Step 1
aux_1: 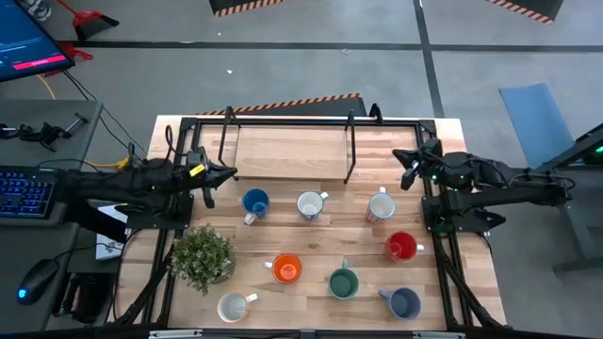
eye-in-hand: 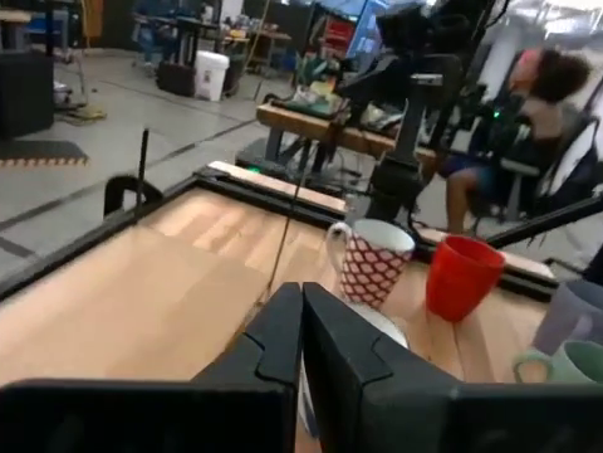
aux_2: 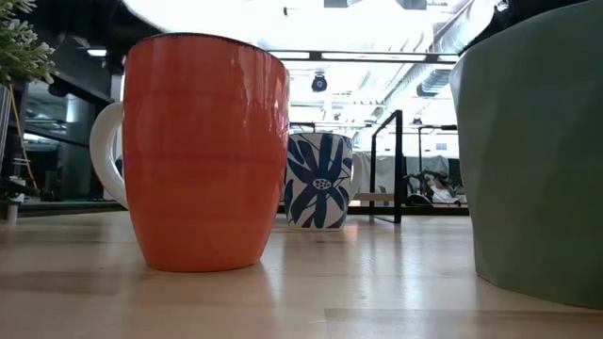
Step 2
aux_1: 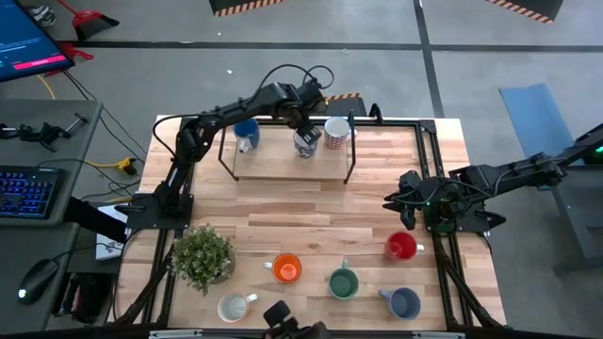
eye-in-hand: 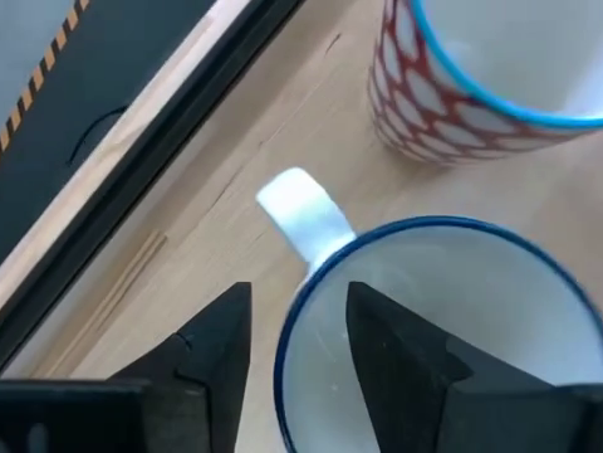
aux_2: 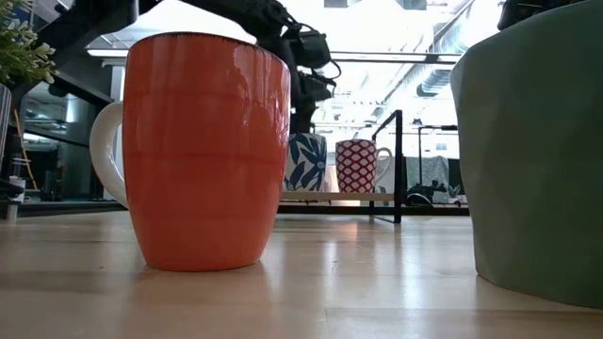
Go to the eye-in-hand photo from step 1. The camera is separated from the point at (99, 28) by 16 ft.
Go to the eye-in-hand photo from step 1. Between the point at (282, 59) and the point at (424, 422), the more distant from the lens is the point at (282, 59).
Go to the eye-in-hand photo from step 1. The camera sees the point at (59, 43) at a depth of 13 ft.
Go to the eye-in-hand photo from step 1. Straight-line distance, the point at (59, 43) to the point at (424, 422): 17 ft.
